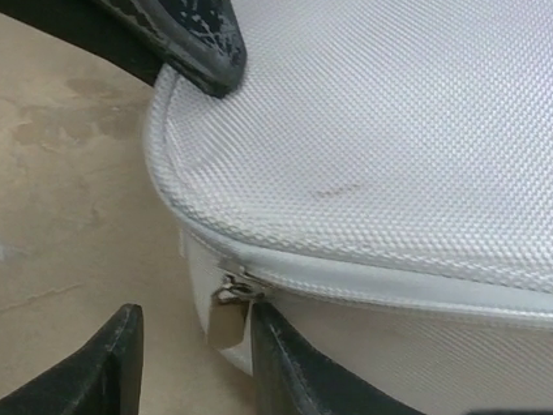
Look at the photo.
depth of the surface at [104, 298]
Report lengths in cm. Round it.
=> The camera is 21 centimetres from the surface at [104, 298].
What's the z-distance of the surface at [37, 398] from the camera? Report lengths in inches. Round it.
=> 3 inches.
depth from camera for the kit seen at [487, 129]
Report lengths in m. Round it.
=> Somewhere near 0.14 metres.
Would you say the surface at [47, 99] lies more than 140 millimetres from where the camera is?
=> yes
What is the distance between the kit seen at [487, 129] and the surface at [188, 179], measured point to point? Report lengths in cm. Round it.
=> Estimated: 7 centimetres.
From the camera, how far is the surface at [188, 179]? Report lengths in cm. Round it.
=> It's about 13 centimetres away.
